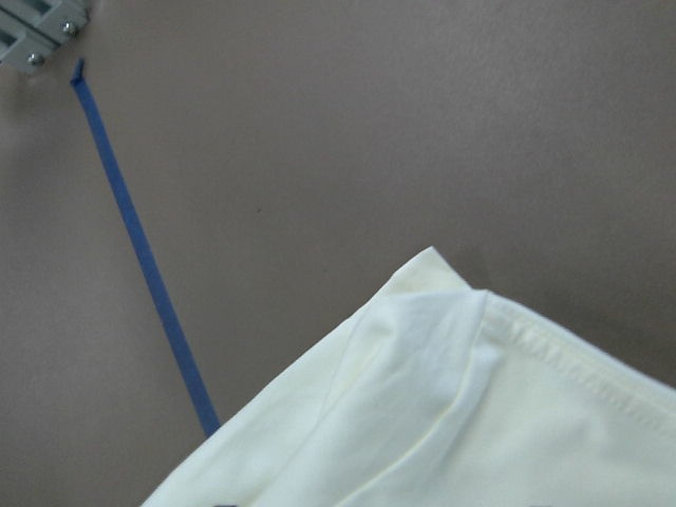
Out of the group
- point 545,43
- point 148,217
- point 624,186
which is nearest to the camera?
point 624,186

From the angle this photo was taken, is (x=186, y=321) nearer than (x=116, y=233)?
Yes

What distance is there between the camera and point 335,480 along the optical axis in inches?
7.82

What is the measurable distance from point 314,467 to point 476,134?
0.527 feet

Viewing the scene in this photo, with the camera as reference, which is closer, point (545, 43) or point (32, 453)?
point (545, 43)

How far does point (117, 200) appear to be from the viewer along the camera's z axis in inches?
11.61

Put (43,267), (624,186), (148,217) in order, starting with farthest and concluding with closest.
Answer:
(43,267) > (148,217) > (624,186)

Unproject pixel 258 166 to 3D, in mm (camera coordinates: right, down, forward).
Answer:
(-43, -46, 262)

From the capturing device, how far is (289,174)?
0.254 m

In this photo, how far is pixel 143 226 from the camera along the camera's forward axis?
0.931 ft

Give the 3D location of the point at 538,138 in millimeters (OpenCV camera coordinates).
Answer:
(86, -49, 211)

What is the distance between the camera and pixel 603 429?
17.3 centimetres

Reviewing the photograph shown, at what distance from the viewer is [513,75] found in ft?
0.721

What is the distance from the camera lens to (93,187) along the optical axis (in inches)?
11.98

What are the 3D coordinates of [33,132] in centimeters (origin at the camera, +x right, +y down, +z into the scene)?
(-21.0, -8.2, 33.4)

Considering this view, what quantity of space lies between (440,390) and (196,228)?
0.157 m

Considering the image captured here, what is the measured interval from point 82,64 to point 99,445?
0.796 feet

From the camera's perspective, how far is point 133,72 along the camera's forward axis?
1.013 feet

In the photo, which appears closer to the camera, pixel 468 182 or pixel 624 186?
pixel 624 186

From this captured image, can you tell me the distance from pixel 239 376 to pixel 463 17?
0.676 feet

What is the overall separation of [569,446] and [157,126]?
0.268 meters

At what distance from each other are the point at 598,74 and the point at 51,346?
32.5 cm

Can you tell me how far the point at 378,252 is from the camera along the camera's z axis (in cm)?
22.9
